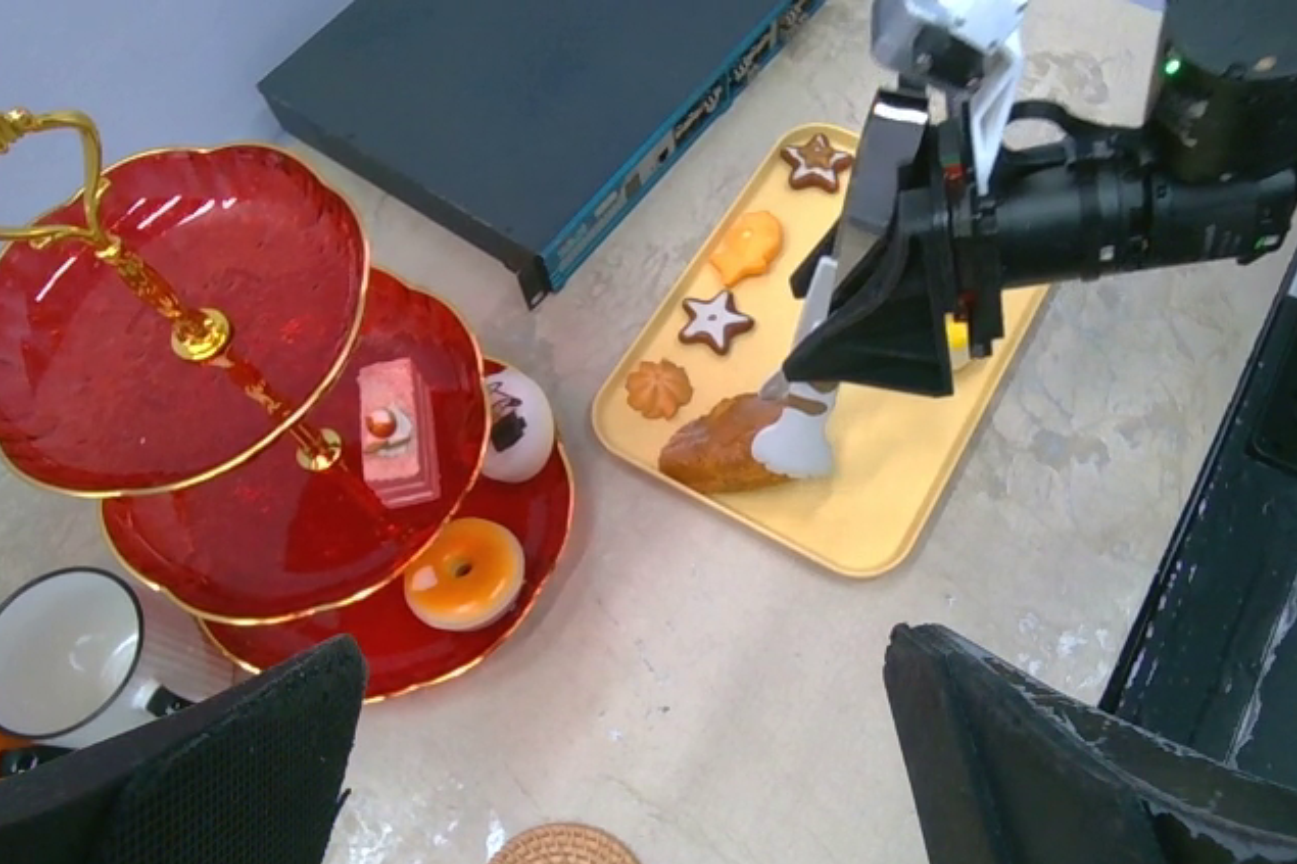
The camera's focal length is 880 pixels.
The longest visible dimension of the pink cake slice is 7 cm.
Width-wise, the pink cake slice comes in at 3 cm.
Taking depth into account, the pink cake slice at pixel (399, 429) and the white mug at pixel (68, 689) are 23 cm apart.
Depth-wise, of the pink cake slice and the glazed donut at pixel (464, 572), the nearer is the pink cake slice.
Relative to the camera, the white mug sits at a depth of 45 cm.
